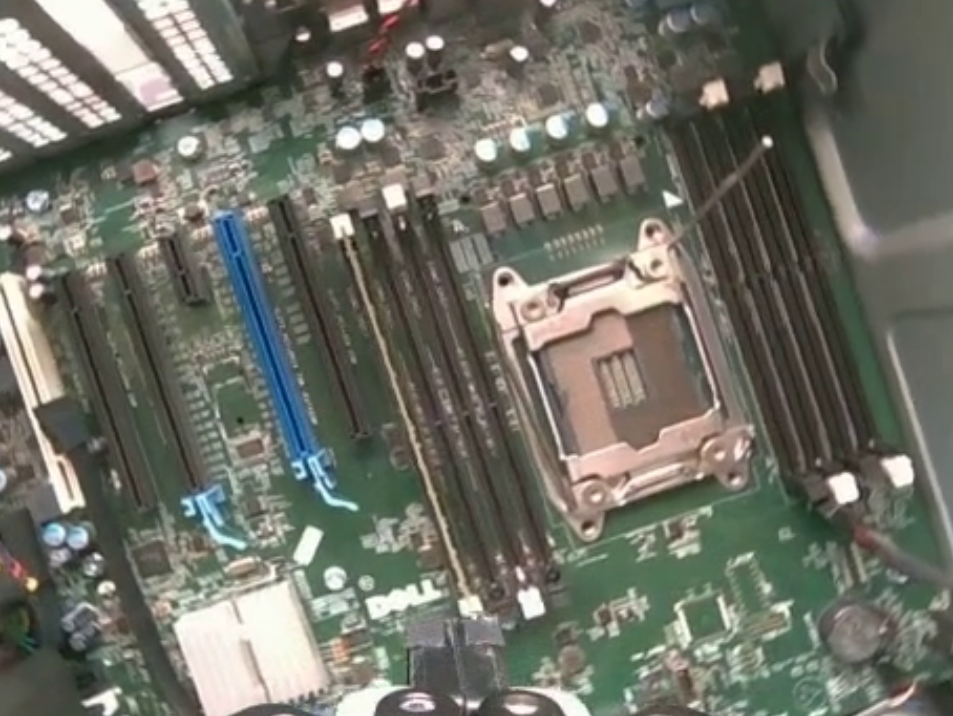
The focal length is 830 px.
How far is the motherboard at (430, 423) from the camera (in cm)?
30.0
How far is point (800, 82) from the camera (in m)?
0.29
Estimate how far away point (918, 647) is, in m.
0.30
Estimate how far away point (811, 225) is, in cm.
29.5
